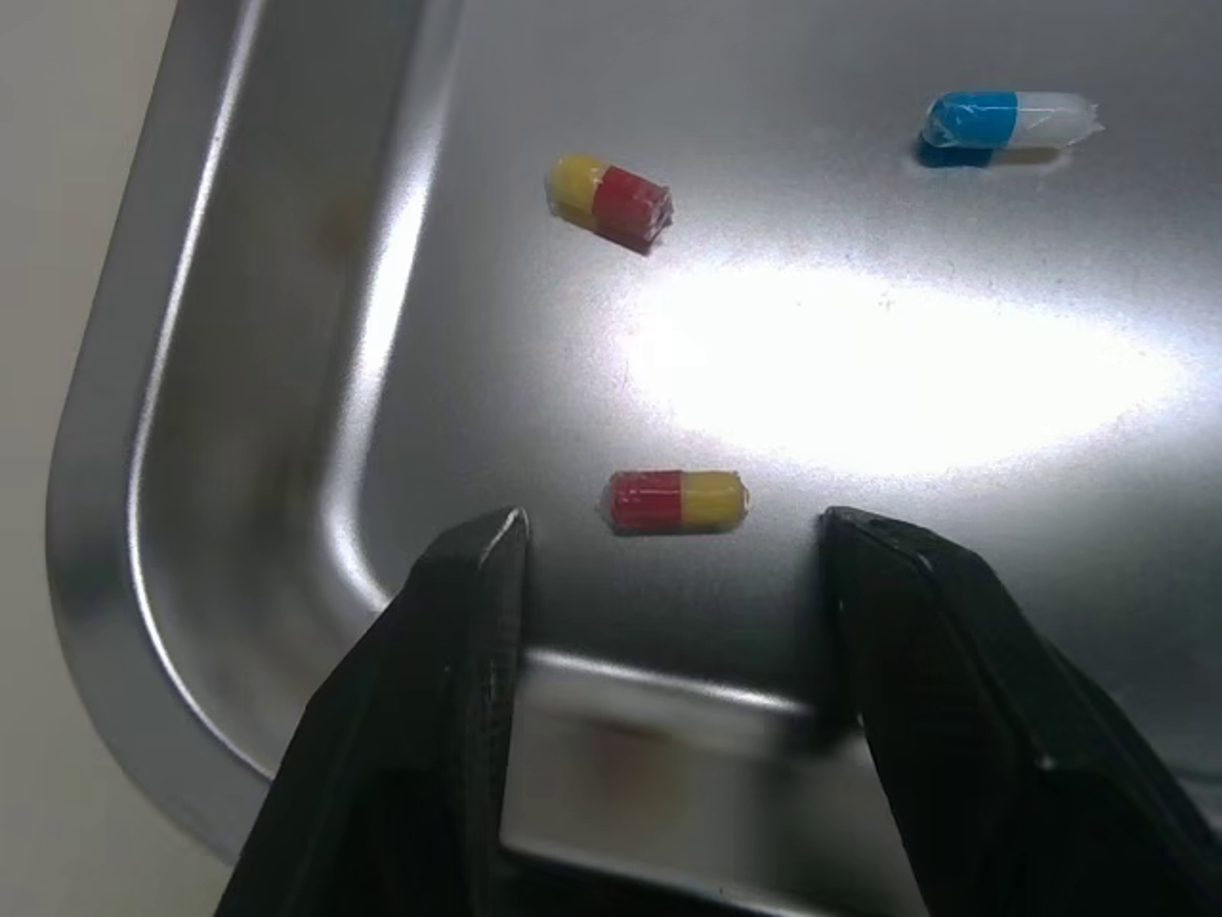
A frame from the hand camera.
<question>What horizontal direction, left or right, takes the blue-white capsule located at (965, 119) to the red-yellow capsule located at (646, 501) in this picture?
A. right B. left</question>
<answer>B</answer>
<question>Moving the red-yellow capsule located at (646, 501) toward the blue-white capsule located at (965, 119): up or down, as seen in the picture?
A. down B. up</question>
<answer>B</answer>
